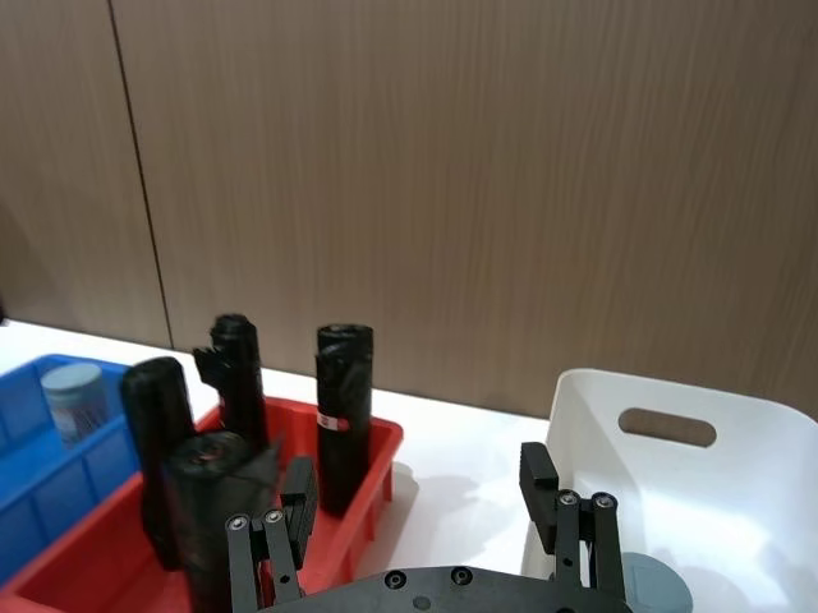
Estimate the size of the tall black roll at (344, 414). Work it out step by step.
Actual span ≈ 16.1 cm
Edge pixels: (344, 325), (344, 511)
Span in the image = 511 - 325 = 186 px
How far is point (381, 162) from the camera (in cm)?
52.7
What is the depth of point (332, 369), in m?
0.388
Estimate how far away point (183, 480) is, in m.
0.246
